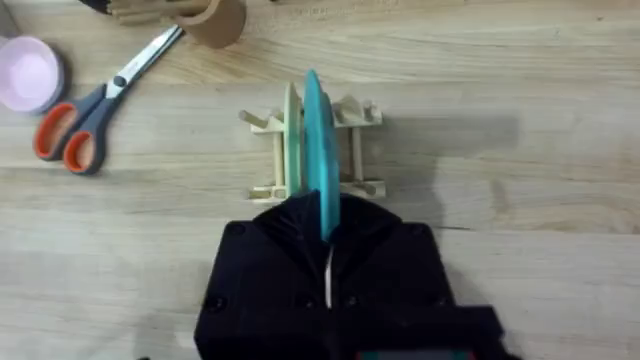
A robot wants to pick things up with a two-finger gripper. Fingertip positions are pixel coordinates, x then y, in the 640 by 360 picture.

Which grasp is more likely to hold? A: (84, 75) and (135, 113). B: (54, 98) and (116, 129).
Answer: A

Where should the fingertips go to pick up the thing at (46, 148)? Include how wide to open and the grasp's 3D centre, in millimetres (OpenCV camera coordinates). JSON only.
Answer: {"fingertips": [[82, 90], [118, 115]], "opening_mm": 51, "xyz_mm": [-238, -77, 388]}

